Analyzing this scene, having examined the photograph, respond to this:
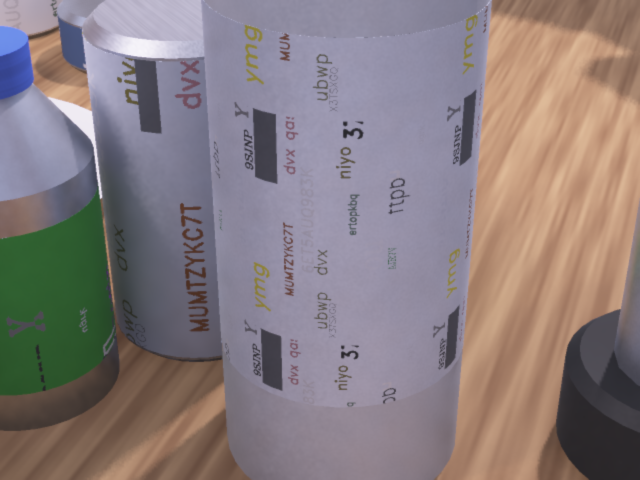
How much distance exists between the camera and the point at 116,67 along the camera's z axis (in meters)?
0.333

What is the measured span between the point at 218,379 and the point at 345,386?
3.56 inches

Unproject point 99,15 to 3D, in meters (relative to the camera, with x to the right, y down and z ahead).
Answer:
(-0.071, -0.073, 0.348)

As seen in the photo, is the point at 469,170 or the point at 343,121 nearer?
the point at 343,121

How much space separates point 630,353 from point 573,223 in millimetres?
160

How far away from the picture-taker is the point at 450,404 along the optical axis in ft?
1.083

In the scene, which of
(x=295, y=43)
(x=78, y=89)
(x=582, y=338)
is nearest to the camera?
(x=295, y=43)

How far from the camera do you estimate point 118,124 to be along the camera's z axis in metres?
0.344

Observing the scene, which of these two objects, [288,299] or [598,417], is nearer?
[288,299]

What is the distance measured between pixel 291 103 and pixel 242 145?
2.2 cm

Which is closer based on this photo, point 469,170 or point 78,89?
point 469,170

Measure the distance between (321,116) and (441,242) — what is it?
0.175 ft

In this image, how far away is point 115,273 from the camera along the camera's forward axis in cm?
38.5

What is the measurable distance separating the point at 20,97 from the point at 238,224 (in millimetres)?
84

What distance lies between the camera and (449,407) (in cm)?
33.0

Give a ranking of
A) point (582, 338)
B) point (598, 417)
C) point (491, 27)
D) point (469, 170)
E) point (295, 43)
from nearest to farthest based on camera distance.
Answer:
point (295, 43), point (469, 170), point (598, 417), point (582, 338), point (491, 27)

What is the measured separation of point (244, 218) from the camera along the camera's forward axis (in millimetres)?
287

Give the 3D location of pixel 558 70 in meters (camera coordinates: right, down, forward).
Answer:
(0.140, -0.099, 0.631)

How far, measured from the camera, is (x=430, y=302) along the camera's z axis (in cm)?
29.7

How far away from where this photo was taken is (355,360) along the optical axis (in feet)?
0.976

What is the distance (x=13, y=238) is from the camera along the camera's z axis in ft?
1.055

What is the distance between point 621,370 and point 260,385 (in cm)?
11.1

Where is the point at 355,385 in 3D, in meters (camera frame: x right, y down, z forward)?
(0.010, 0.041, 0.302)
